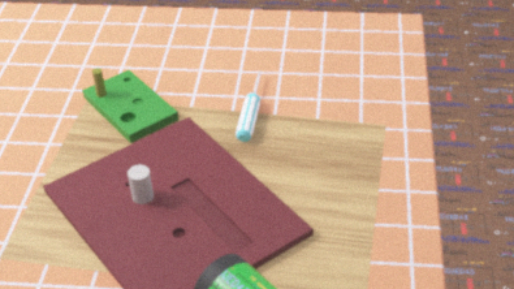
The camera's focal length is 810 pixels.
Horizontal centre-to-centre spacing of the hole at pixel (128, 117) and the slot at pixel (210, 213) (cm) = 17.9 cm
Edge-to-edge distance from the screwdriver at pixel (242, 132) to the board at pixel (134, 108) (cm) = 7.0 cm
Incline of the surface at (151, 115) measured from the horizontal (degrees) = 1°
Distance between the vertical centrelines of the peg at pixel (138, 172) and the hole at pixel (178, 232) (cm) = 6.4 cm
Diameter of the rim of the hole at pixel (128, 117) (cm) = 1.8 cm
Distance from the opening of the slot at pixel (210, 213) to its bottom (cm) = 0.4 cm
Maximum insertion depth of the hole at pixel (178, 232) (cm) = 0.6 cm
